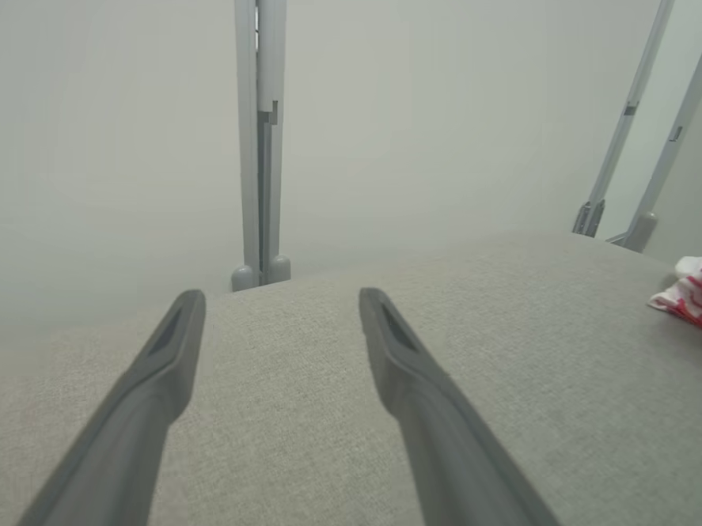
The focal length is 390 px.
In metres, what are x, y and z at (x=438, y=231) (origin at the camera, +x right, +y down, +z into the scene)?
(0.190, -0.071, 0.902)

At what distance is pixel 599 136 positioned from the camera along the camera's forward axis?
109.6 centimetres

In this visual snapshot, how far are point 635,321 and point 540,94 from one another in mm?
688

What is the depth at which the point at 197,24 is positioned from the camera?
477mm

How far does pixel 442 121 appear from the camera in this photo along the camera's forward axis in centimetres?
77.9

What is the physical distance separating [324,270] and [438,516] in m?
0.706

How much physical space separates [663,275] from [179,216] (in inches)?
24.02

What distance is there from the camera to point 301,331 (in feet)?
0.976

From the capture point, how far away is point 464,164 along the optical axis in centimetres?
86.4

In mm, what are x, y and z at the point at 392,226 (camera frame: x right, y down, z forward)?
(84, -76, 821)

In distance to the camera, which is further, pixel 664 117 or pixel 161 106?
pixel 664 117

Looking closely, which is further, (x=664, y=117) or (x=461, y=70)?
(x=664, y=117)

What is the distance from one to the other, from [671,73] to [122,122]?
1.302 m

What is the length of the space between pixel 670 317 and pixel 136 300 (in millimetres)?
645

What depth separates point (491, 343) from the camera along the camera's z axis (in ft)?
1.025

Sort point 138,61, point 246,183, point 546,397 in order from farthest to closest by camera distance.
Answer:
point 246,183, point 138,61, point 546,397

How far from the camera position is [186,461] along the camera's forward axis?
0.183 m

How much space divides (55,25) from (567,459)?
0.610 meters

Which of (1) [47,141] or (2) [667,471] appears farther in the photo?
(1) [47,141]

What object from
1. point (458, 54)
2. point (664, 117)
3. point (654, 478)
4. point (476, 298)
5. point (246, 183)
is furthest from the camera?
point (664, 117)

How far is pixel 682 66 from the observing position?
1.082m

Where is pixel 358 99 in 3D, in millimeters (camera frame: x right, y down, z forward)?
(11, -275, 659)

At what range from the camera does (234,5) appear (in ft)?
1.629
